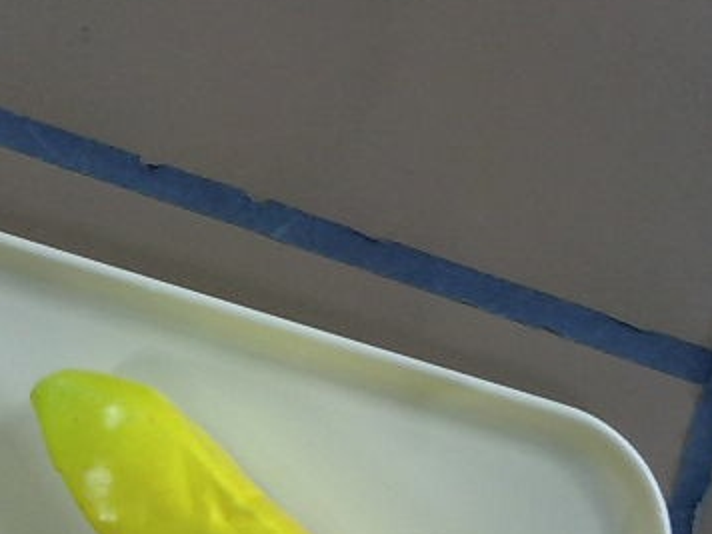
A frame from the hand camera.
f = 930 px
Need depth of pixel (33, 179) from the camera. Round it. about 25 cm
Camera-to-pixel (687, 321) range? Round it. about 25 cm
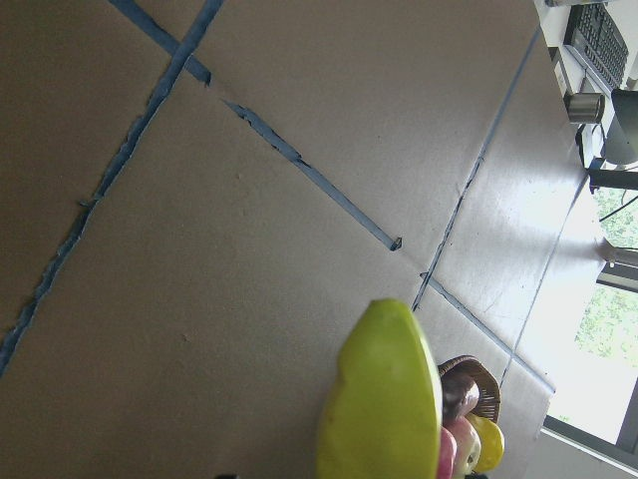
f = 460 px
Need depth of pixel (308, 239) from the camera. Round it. about 41 cm
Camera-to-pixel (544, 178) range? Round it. about 79 cm
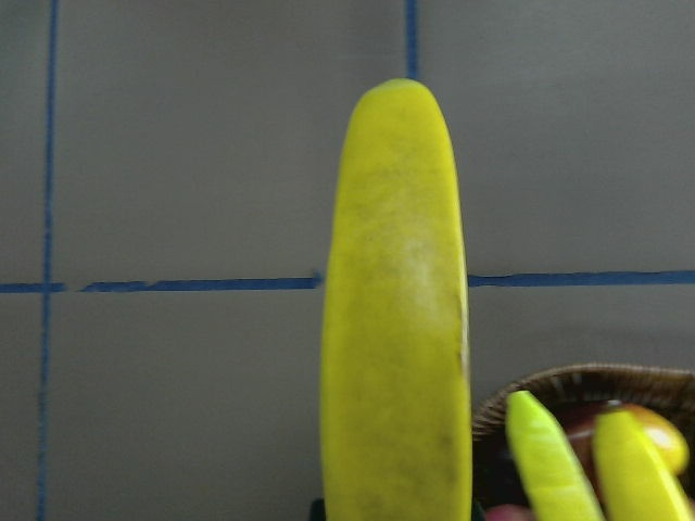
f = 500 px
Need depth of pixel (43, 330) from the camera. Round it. about 53 cm
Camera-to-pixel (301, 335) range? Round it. about 45 cm
